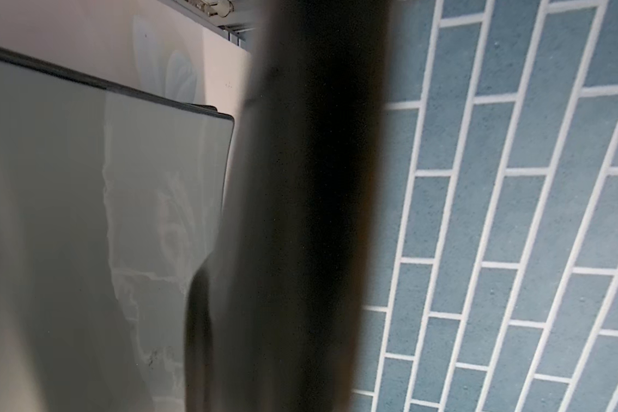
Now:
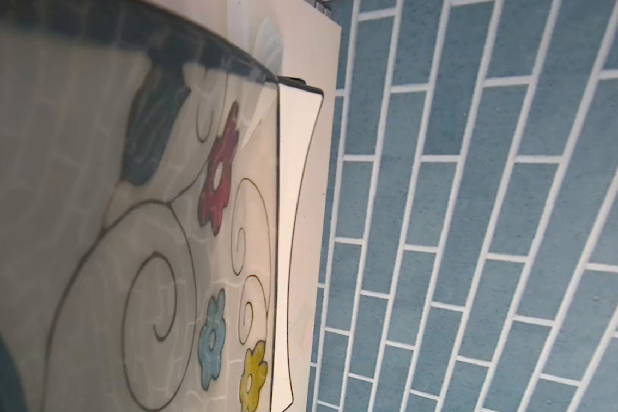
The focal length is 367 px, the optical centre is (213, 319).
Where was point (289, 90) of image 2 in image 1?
[190, 116]
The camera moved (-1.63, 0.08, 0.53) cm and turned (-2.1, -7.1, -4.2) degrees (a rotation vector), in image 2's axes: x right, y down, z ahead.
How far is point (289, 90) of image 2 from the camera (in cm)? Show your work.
In image 1: (190, 116)
Lens distortion: small, but non-square pixels can throw off triangulation
Estimated depth ≈ 18.7 cm
